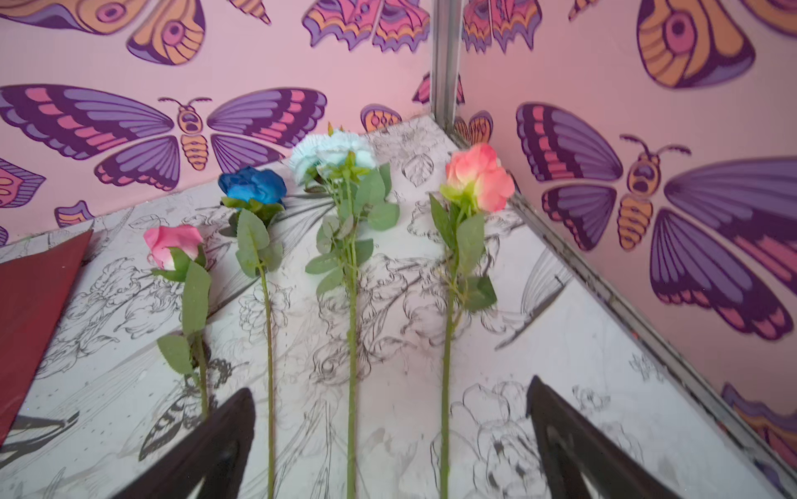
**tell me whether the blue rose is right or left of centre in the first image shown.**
left

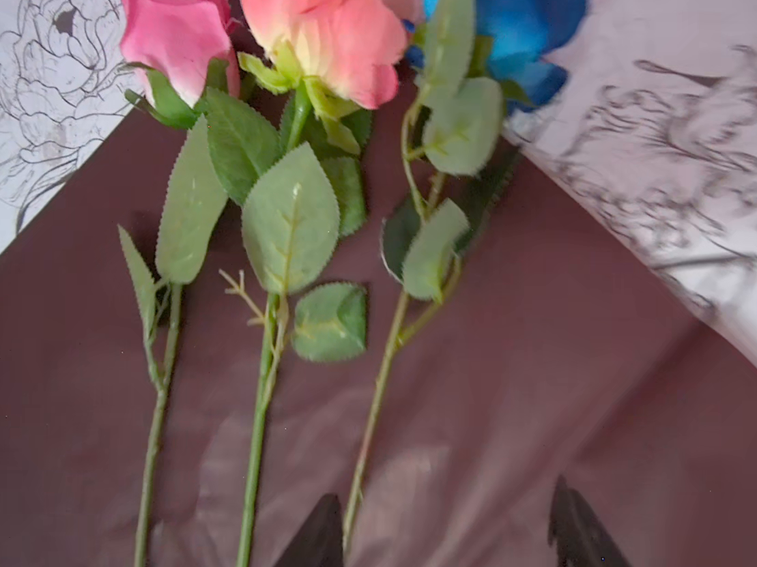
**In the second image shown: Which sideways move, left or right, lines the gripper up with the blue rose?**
right

